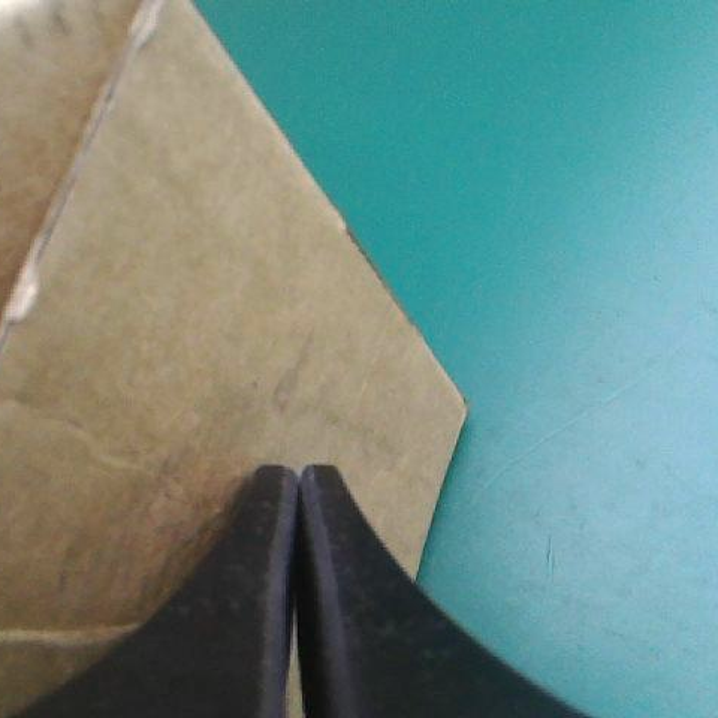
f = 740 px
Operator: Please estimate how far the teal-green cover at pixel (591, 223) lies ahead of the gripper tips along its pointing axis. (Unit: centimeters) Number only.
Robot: 15.1
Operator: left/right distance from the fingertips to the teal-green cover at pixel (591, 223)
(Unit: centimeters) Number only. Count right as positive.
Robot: 10.3
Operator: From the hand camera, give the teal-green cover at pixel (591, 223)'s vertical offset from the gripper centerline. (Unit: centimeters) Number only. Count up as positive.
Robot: 1.5
